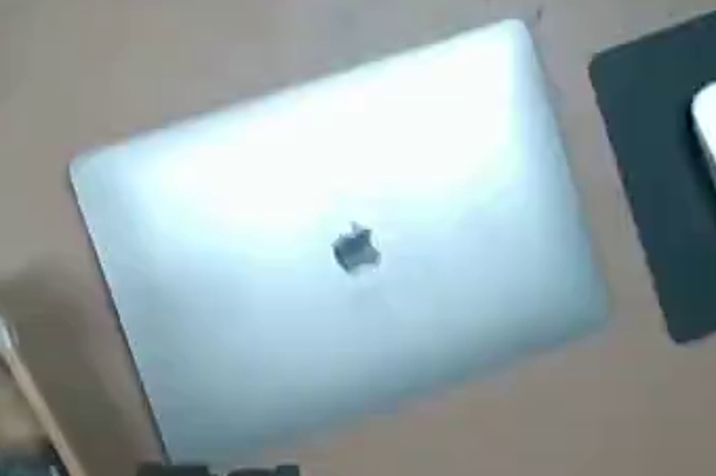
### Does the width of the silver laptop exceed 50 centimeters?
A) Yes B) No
B

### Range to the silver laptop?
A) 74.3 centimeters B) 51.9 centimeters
B

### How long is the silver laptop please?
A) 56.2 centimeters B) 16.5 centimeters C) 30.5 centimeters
C

